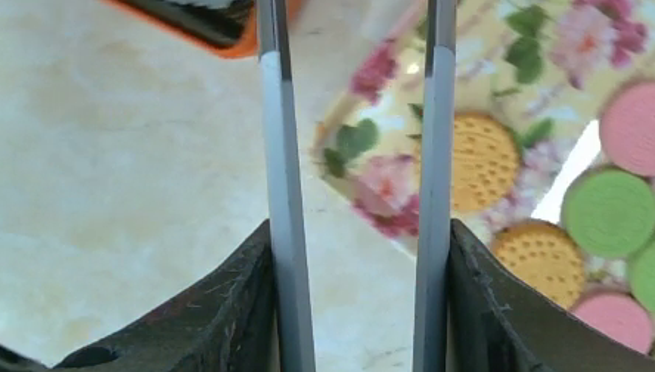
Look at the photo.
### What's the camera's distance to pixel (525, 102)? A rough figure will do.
About 0.30 m

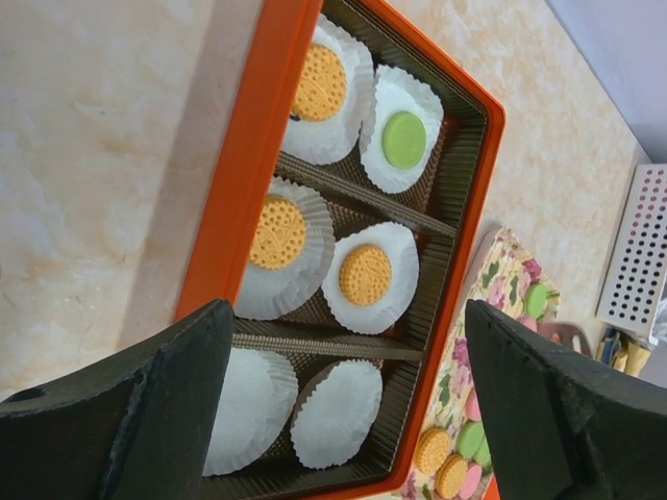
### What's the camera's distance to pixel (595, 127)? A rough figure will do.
About 0.61 m

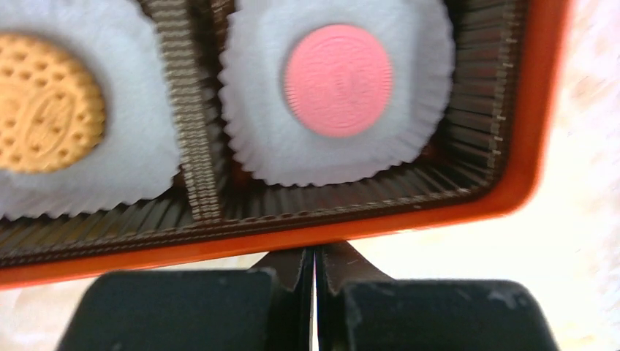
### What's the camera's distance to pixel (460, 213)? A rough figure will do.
About 0.12 m

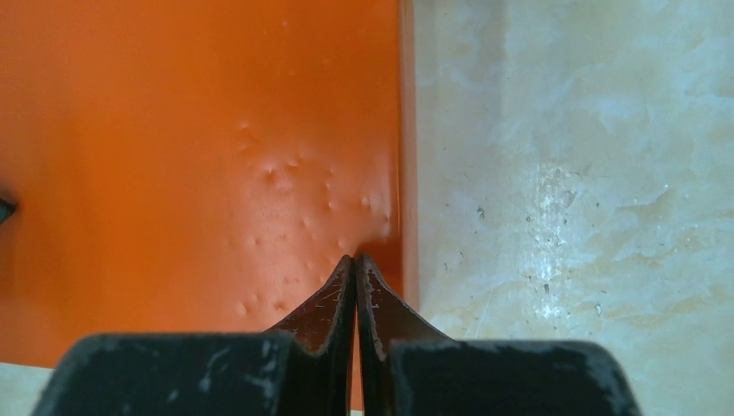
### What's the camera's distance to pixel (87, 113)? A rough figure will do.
About 0.17 m

